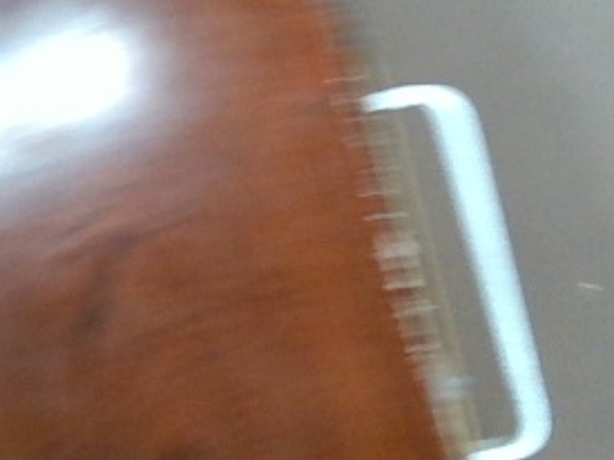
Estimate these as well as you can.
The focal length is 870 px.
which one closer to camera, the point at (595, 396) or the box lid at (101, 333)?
box lid at (101, 333)
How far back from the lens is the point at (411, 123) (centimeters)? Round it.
52
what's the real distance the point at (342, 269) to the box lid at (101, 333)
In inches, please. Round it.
4
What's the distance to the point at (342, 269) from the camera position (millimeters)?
317
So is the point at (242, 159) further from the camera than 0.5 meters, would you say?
no
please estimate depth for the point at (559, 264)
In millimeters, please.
524
